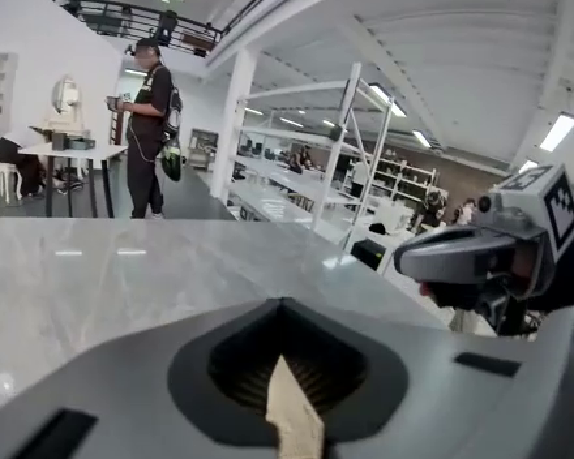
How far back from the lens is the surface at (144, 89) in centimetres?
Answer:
107.4
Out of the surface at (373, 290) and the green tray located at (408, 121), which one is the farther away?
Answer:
Not in the image
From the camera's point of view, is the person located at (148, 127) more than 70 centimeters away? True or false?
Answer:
True
